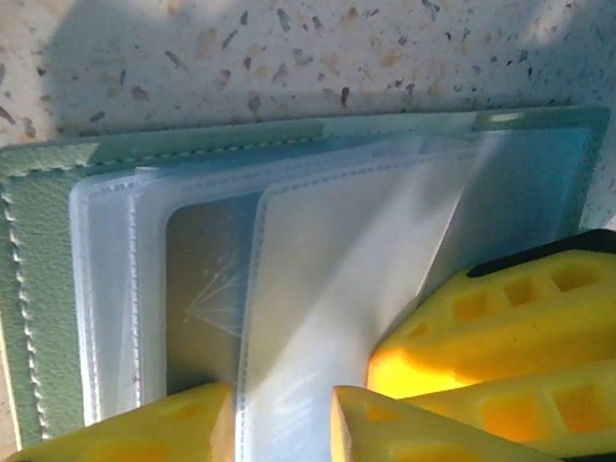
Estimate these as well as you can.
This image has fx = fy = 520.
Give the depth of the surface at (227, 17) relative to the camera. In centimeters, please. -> 8.1 cm
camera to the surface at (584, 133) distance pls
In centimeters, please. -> 15.5 cm
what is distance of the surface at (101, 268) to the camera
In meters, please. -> 0.078 m
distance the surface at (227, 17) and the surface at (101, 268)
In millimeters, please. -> 44 mm
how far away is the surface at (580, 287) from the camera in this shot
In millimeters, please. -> 121 mm
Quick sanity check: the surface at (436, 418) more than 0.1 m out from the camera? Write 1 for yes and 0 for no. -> 0
